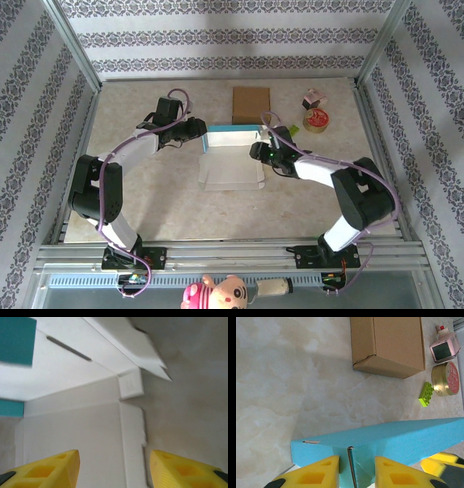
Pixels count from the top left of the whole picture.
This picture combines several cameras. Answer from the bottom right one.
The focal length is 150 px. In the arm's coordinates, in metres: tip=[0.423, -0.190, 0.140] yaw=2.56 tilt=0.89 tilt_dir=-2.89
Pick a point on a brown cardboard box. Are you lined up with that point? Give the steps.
Brown cardboard box: at (389, 344)
Where the gripper would land, going straight down: (357, 464)
Gap right in the image ≈ 0.116 m
Gap up in the image ≈ 0.159 m
Image right, in the arm's axes = (cos(yaw), sin(yaw)) = (cos(2.56), sin(2.56)) = (-0.836, 0.549)
Image up, in the arm's axes = (-sin(yaw), cos(yaw)) = (-0.549, -0.836)
Move = gap right × image right + gap up × image up = 0.116 × (-0.836, 0.549) + 0.159 × (-0.549, -0.836) = (-0.184, -0.069) m
Goal = tip + move = (0.423, -0.190) + (-0.184, -0.069) = (0.239, -0.259) m
Length of the move = √((-0.184)² + (-0.069)²) = 0.197 m
Lined up (within 0.02 m)? 0.197 ≥ 0.02, so no
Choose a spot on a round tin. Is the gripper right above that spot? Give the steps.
Round tin: at (445, 378)
Where the gripper would land, going straight down: (357, 464)
Gap right in the image ≈ 0.369 m
Gap up in the image ≈ 0.166 m
Image right, in the arm's axes = (cos(yaw), sin(yaw)) = (cos(2.56), sin(2.56)) = (-0.836, 0.549)
Image up, in the arm's axes = (-sin(yaw), cos(yaw)) = (-0.549, -0.836)
Move = gap right × image right + gap up × image up = 0.369 × (-0.836, 0.549) + 0.166 × (-0.549, -0.836) = (-0.400, 0.064) m
Goal = tip + move = (0.423, -0.190) + (-0.400, 0.064) = (0.023, -0.126) m
Length of the move = √((-0.400)² + 0.064²) = 0.405 m
Lined up (within 0.02 m)? 0.405 ≥ 0.02, so no
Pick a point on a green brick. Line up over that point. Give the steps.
Green brick: at (426, 393)
Where the gripper would land, going straight down: (357, 464)
Gap right in the image ≈ 0.311 m
Gap up in the image ≈ 0.121 m
Image right, in the arm's axes = (cos(yaw), sin(yaw)) = (cos(2.56), sin(2.56)) = (-0.836, 0.549)
Image up, in the arm's axes = (-sin(yaw), cos(yaw)) = (-0.549, -0.836)
Move = gap right × image right + gap up × image up = 0.311 × (-0.836, 0.549) + 0.121 × (-0.549, -0.836) = (-0.326, 0.070) m
Goal = tip + move = (0.423, -0.190) + (-0.326, 0.070) = (0.097, -0.120) m
Length of the move = √((-0.326)² + 0.070²) = 0.333 m
Lined up to begin with (within 0.02 m)? 0.333 ≥ 0.02, so no
